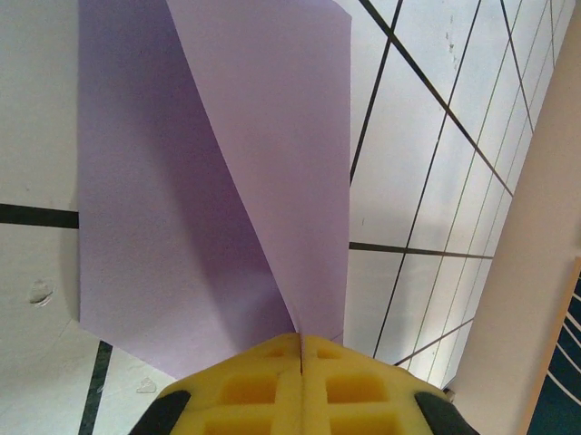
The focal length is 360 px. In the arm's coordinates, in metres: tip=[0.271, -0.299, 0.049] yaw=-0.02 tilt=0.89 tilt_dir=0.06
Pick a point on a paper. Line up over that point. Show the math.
Paper: at (194, 237)
Spot straight below the gripper: (208, 300)
Gap right in the image: about -0.001 m
Gap up in the image: about 0.022 m
Image right, in the arm's axes = (cos(yaw), sin(yaw)) = (cos(-0.02), sin(-0.02)) = (1.000, -0.020)
Image up, in the arm's axes = (-sin(yaw), cos(yaw)) = (0.020, 1.000)
Move = gap right * image right + gap up * image up = -0.001 * (1.000, -0.020) + 0.022 * (0.020, 1.000) = (-0.001, 0.022) m
New position = tip + move = (0.271, -0.299) + (-0.001, 0.022) = (0.270, -0.277) m
Length of the move = sqrt((-0.001)^2 + 0.022^2) = 0.022 m
Already lined up (within 0.02 m)? 0.022 >= 0.02, so no
